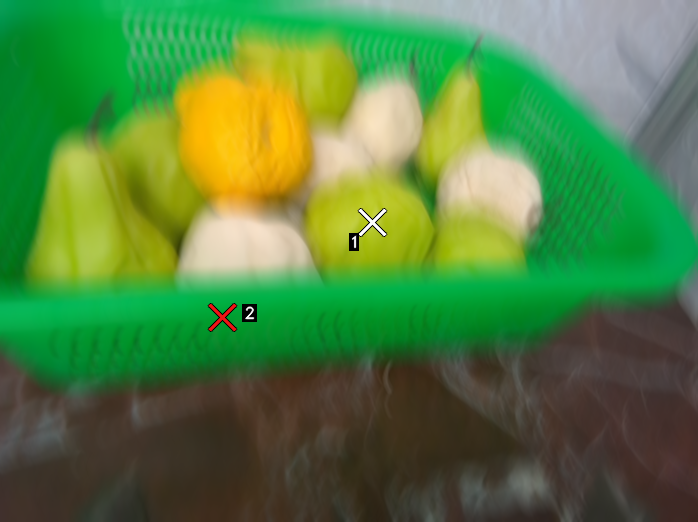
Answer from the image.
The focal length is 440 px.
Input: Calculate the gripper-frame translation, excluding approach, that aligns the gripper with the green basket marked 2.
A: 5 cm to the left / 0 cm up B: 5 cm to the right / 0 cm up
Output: A
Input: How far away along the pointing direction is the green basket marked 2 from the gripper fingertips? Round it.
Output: 6 cm.
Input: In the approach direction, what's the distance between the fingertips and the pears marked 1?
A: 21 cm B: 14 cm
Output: B
